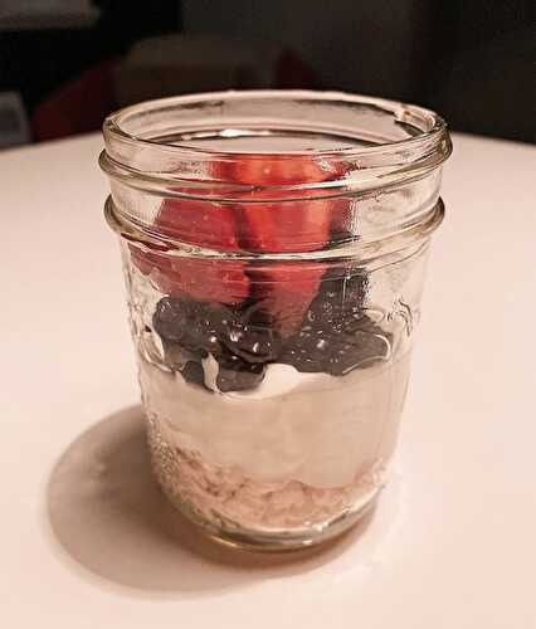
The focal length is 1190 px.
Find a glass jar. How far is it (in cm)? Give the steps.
Location: (274, 298)
Edges: (271, 547), (274, 94)
Span in the image = √((274 − 271)² + (547 − 94)²) = 453 px
Physical span ≈ 9.9 cm
Depth = focal length × physical span / span in the image = 1190 × 9.9 / 453 = 26.0 cm
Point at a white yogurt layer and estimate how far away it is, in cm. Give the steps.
Location: (283, 420)
Edges: (147, 410), (396, 425)
Span in the image = √((396 − 147)² + (425 − 410)²) = 249 px
Physical span ≈ 5.6 cm
Depth = focal length × physical span / span in the image = 1190 × 5.6 / 249 = 26.8 cm
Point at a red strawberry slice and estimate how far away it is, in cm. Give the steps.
Location: (284, 234)
Edges: (279, 157), (288, 335)
Span in the image = √((288 − 279)² + (335 − 157)²) = 178 px
Physical span ≈ 3.7 cm
Depth = focal length × physical span / span in the image = 1190 × 3.7 / 178 = 24.7 cm
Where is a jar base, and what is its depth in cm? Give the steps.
Location: (274, 536)
Edges: (186, 518), (373, 508)
Span in the image = √((373 − 186)² + (518 − 508)²) = 187 px
Physical span ≈ 4.4 cm
Depth = focal length × physical span / span in the image = 1190 × 4.4 / 187 = 28.0 cm
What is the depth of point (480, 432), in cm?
32.3
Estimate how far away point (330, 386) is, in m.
0.26
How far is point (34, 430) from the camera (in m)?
0.32
